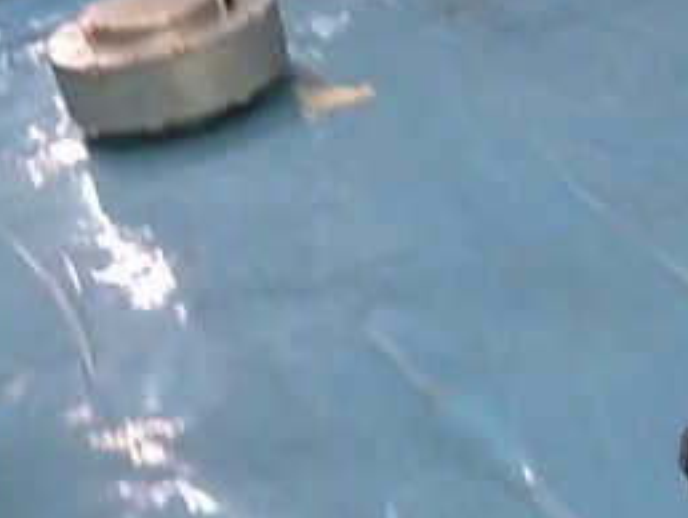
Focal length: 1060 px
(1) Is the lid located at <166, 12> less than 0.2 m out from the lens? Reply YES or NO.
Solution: NO
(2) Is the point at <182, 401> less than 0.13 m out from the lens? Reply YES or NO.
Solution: NO
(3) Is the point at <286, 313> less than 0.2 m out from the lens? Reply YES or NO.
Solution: NO
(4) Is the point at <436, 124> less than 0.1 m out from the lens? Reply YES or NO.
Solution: NO
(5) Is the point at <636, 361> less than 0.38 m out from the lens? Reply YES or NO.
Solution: YES
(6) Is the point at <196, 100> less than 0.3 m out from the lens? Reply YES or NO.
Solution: NO
